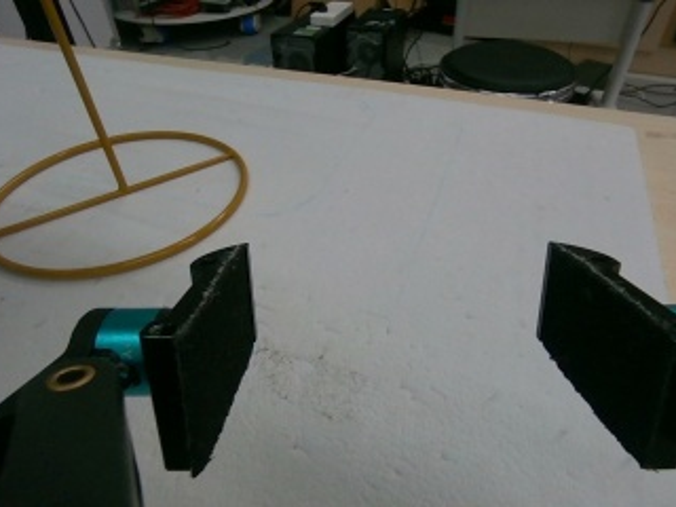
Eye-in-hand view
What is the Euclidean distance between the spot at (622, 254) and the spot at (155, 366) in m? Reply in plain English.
roughly 0.246 m
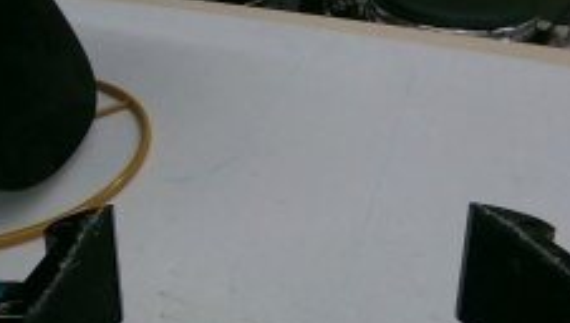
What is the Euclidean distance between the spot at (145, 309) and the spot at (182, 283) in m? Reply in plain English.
roughly 0.018 m
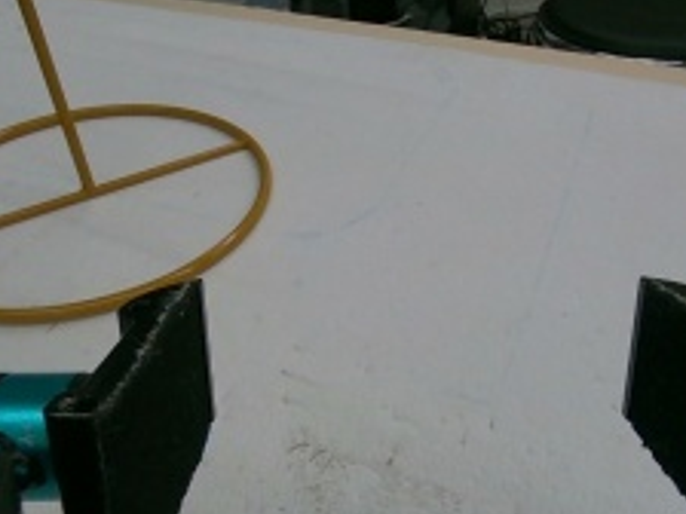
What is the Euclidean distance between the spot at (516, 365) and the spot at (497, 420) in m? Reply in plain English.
roughly 0.023 m
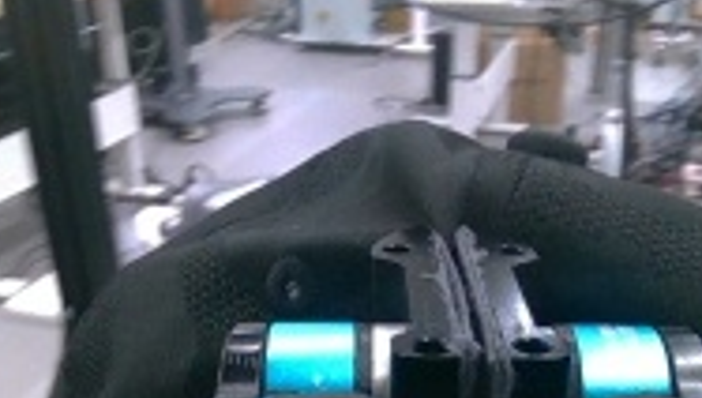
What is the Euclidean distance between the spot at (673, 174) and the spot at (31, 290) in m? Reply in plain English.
roughly 2.016 m
